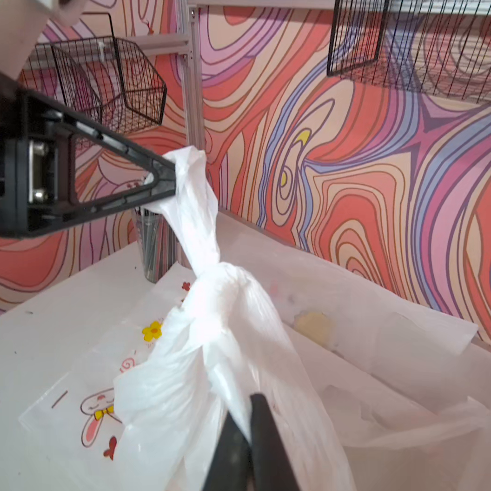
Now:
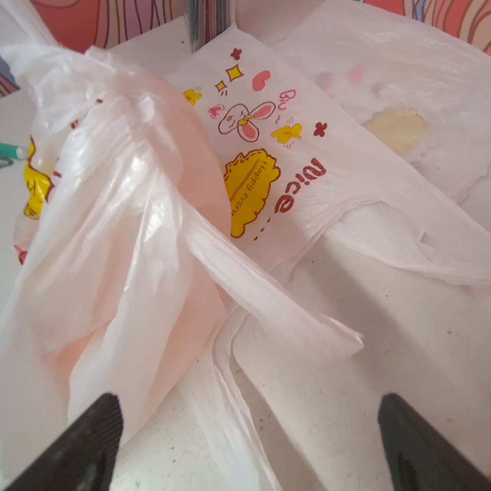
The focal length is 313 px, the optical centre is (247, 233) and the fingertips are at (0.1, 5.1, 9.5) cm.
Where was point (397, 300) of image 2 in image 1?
[354, 477]
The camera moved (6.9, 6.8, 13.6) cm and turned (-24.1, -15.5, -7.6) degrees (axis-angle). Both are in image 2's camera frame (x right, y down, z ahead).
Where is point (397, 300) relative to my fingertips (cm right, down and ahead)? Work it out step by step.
In image 1: (354, 477)
Lens distortion: small, but non-square pixels can throw off triangulation
Depth ≈ 27.7 cm
Right of the camera ≈ 13.3 cm
Down from the camera ≈ 5.6 cm
Offset = (right, down, depth) − fingertips = (13.3, 5.6, 27.7) − (0.1, 5.1, 9.5) = (13.2, 0.5, 18.2) cm
Would the fingertips close on that exact spot? no
